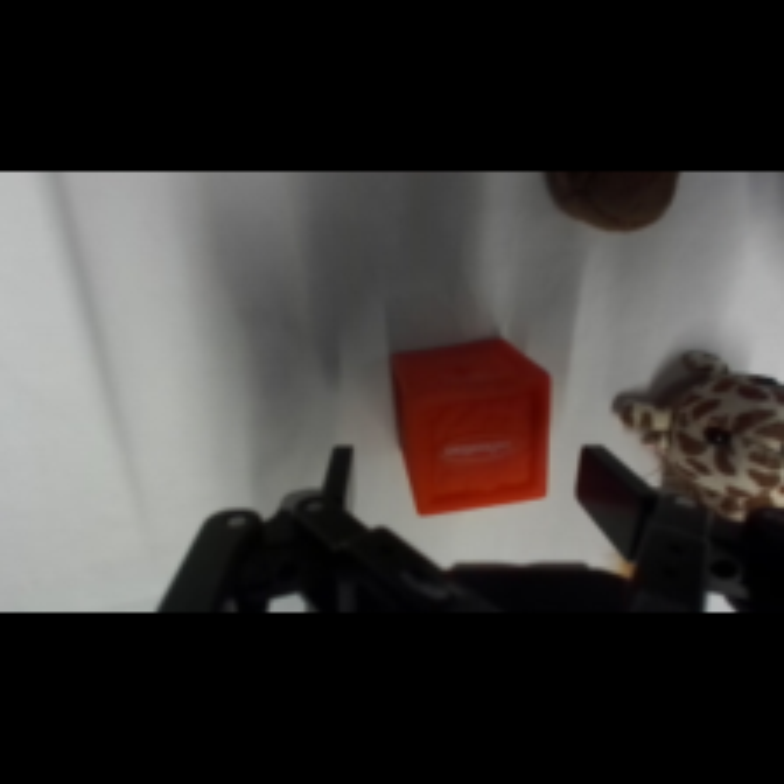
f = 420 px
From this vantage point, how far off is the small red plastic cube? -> The small red plastic cube sits 0.158 m from the camera.
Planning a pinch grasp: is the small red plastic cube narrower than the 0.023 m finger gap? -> no
